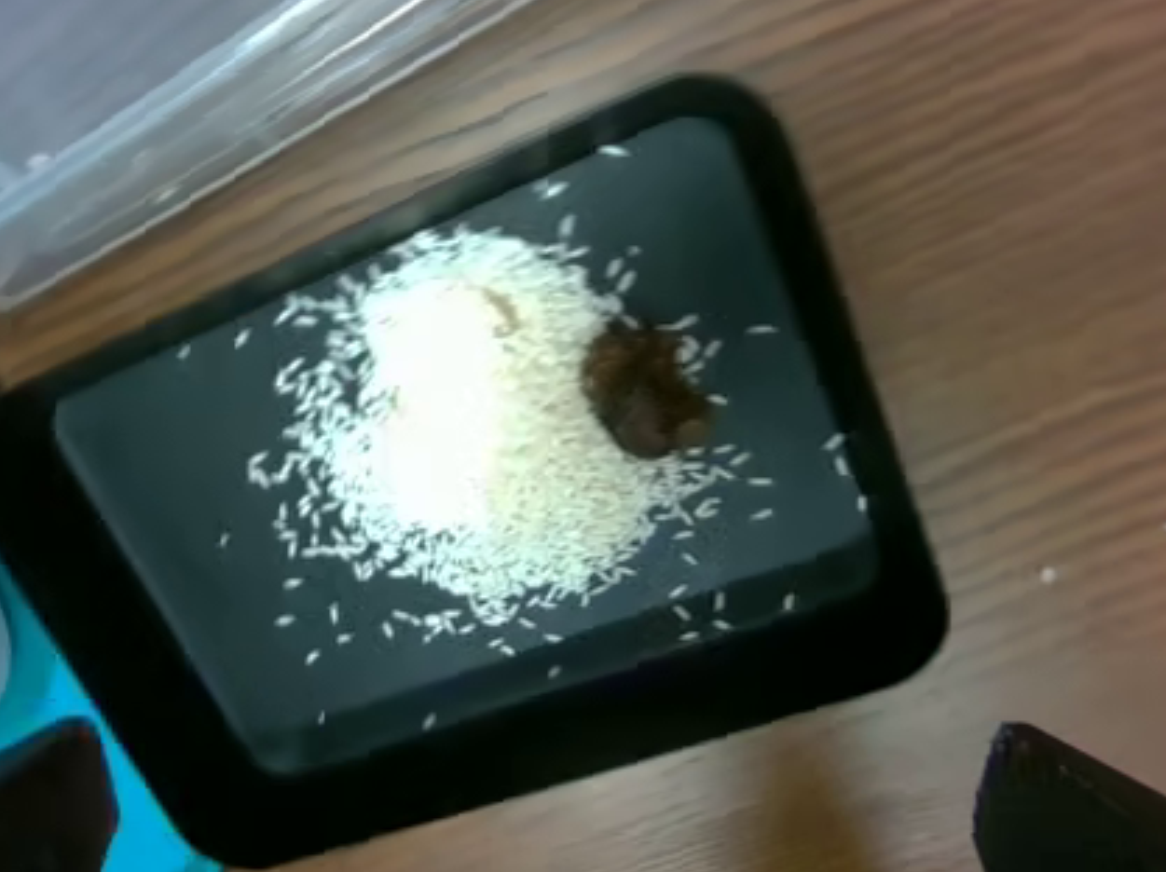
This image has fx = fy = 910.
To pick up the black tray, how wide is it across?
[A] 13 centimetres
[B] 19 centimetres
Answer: [B]
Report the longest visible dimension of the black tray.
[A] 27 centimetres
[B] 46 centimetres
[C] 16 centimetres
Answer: [A]
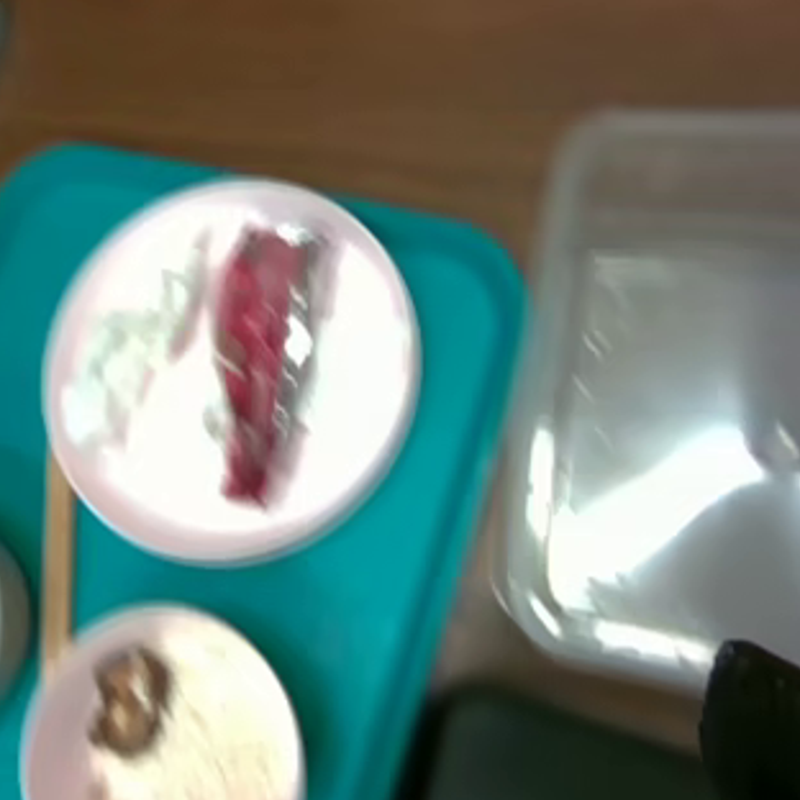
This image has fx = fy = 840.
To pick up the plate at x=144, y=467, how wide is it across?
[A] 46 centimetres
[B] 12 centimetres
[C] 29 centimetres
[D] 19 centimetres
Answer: [D]
